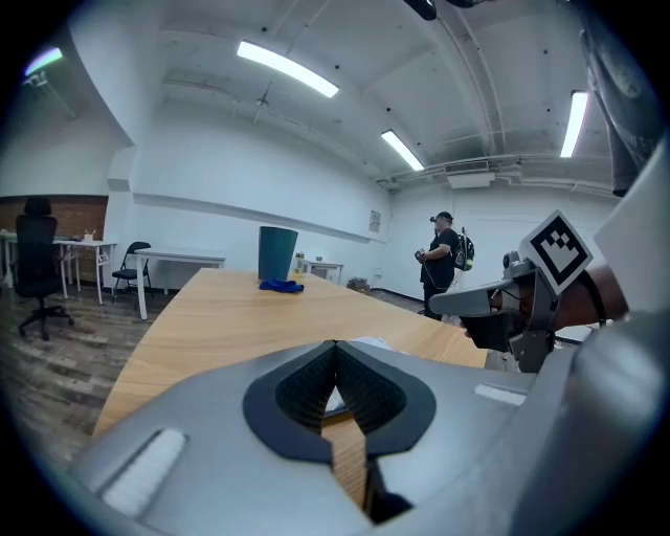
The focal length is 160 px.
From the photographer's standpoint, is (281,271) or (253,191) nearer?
(281,271)

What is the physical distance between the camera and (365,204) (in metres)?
3.868

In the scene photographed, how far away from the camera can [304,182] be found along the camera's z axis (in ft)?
9.188

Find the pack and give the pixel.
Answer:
(369, 341)

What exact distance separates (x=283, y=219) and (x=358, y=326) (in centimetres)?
273.7

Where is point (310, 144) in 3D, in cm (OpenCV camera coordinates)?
(-47.9, -239.5, 271.1)

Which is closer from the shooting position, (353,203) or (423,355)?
(423,355)

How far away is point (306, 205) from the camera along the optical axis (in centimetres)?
292.3

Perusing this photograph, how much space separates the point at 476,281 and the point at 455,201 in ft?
6.330

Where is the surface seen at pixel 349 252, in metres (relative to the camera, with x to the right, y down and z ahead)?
(0.360, -0.274, 3.805)

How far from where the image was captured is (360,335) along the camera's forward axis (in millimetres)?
371

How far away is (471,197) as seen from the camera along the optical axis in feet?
9.248

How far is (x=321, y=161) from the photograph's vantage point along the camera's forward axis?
293.3cm

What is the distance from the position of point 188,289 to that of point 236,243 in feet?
7.404

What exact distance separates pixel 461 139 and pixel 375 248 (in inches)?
128.96

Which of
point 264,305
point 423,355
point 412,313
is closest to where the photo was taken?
point 423,355

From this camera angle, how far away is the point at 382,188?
419.4 centimetres

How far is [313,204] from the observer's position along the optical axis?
118.36 inches
